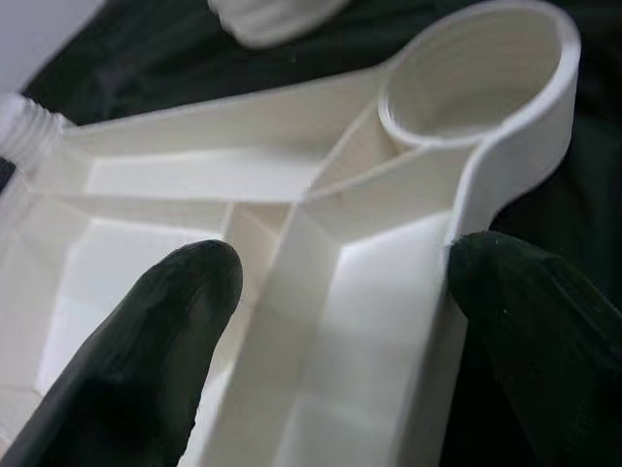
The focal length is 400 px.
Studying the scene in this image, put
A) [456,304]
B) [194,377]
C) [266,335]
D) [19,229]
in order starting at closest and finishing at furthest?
1. [194,377]
2. [456,304]
3. [266,335]
4. [19,229]

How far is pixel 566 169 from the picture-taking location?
115 millimetres

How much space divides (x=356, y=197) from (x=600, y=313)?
0.250 feet

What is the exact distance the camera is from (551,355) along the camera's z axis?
2.55 inches

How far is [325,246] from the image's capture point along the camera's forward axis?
5.44 inches

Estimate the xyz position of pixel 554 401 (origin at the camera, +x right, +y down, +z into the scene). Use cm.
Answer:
(4.1, 2.8, 6.5)

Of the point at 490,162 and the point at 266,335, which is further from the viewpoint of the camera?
the point at 266,335

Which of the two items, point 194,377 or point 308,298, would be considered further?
point 308,298

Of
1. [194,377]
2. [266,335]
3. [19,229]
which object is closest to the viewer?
[194,377]

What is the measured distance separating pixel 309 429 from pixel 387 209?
0.073 m

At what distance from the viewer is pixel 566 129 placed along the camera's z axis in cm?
10.7

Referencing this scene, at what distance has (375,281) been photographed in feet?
0.431

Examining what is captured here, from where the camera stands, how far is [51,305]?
9.81 inches

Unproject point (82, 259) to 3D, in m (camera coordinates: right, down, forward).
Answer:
(-0.148, 0.018, 0.253)

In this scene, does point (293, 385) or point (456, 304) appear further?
point (293, 385)

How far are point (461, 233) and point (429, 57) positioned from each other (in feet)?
0.217

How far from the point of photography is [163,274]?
2.97 inches

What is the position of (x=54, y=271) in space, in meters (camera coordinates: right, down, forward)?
(-0.168, 0.026, 0.256)

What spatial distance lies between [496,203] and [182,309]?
86 millimetres

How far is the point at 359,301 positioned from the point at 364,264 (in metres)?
0.013

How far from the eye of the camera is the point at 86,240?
10.31 inches

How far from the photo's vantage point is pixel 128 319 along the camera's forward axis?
6.3 cm

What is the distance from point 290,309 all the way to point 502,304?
0.069 metres
